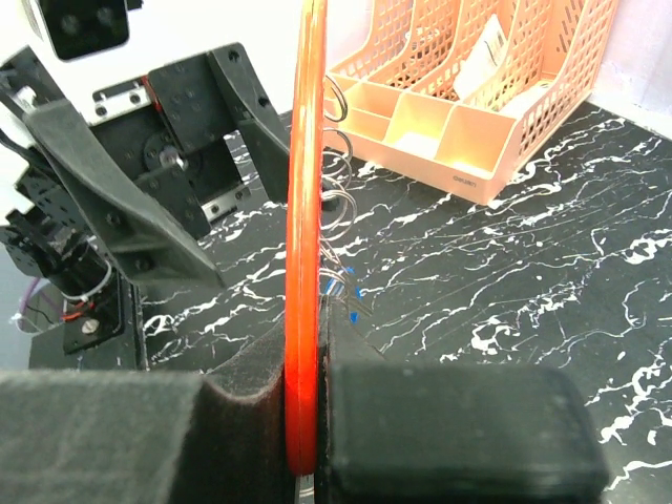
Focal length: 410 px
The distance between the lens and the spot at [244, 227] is 57 centimeters.
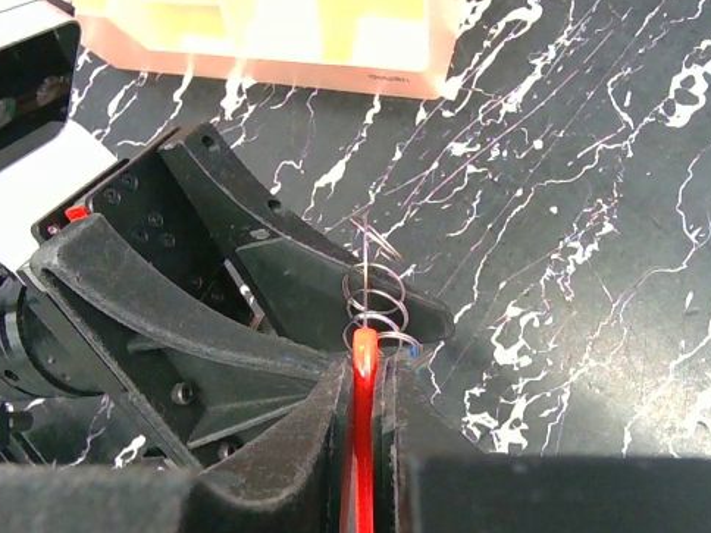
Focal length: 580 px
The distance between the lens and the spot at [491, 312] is 39 centimeters.
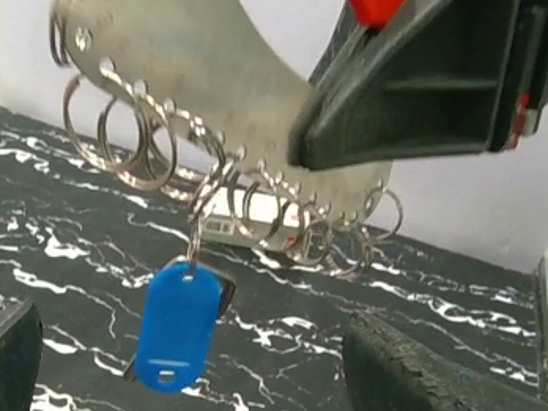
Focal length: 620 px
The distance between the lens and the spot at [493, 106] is 23 centimeters.
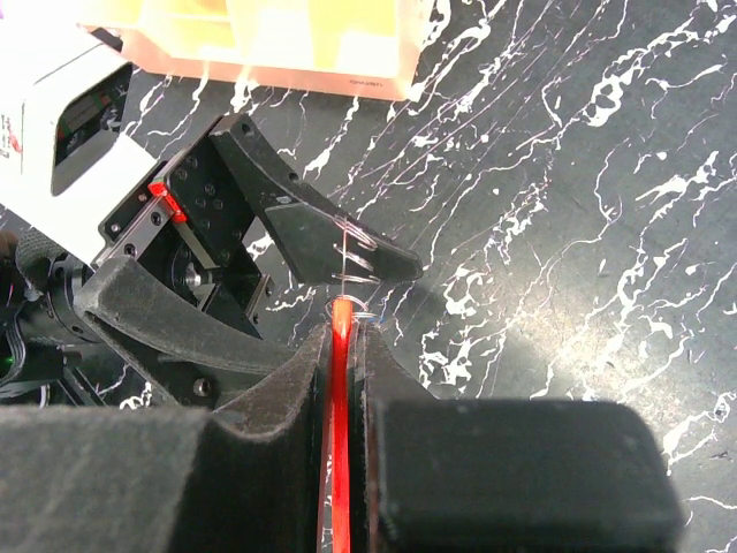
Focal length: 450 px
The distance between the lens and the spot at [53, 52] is 14 centimeters.
